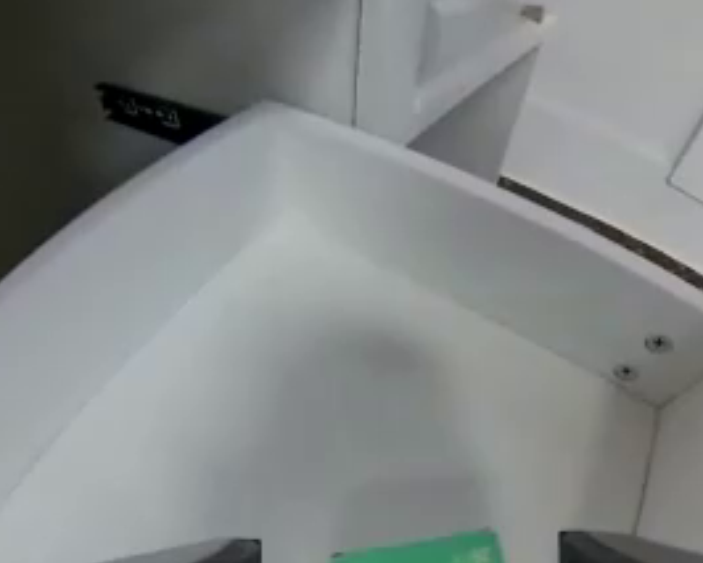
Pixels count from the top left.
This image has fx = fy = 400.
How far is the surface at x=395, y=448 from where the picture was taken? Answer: 17.0 cm, roughly.
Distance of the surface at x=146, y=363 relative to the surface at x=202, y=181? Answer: 9.2 cm
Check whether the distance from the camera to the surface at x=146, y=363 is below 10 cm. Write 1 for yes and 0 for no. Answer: 0
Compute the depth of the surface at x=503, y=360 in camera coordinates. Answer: It's about 19.7 cm away.
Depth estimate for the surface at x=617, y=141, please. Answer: It's about 83.0 cm away.
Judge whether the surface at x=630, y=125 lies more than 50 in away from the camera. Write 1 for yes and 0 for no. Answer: 0
